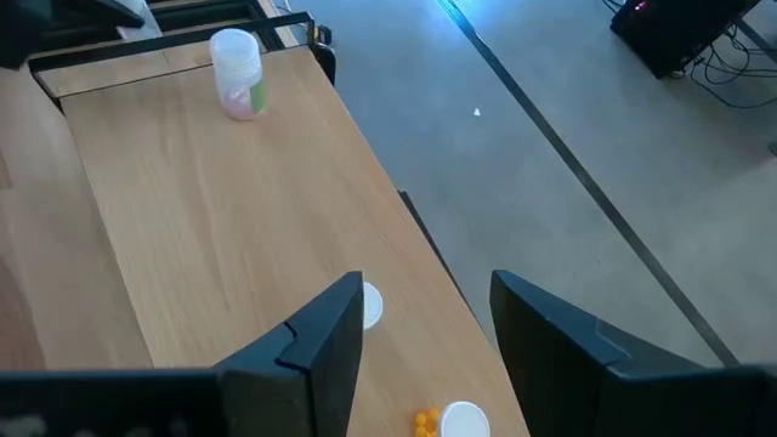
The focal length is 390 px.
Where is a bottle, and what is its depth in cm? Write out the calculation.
Pixel: (236, 58)
Endpoints: (231, 29), (246, 119)
Span in the image = √((246 - 231)² + (119 - 29)²) = 91 px
Actual span ≈ 6.5 cm
Distance from the camera = focal length · actual span / span in the image = 390 · 6.5 / 91 = 27.9 cm
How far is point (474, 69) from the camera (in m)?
1.922
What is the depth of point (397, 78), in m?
1.778
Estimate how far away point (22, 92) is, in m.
0.428
